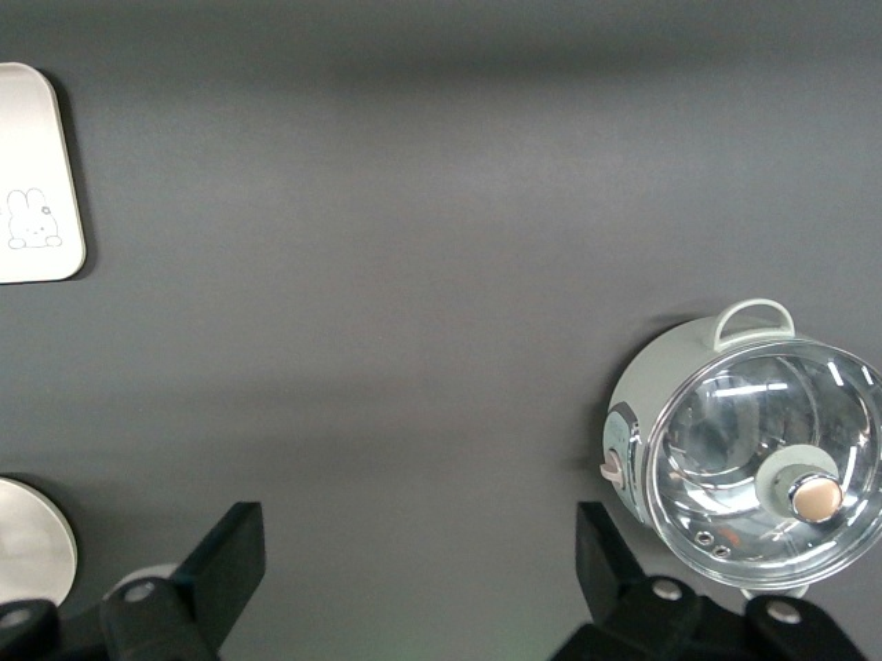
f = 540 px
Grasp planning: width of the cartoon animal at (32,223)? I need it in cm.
Roughly 4.7 centimeters.
